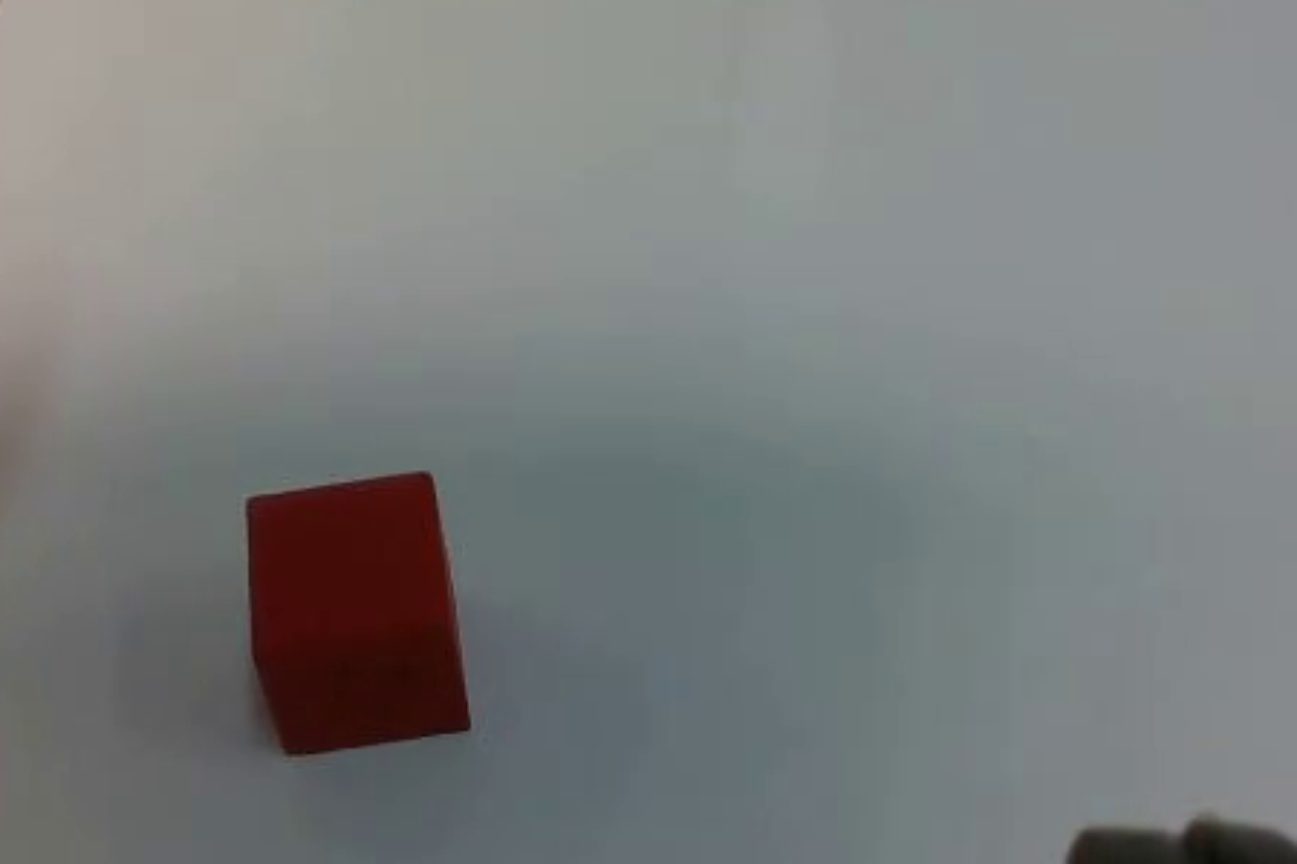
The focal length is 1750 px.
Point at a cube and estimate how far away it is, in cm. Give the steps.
Location: (359, 614)
Opposite edges: (333, 483), (370, 743)
Size in pixels = √((370 - 333)² + (743 - 483)²) = 263 px
True size ≈ 6.7 cm
Distance = focal length × true size / size in pixels = 1750 × 6.7 / 263 = 44.6 cm
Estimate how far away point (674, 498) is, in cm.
50.2
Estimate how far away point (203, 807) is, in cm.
44.9
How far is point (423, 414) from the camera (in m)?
0.535
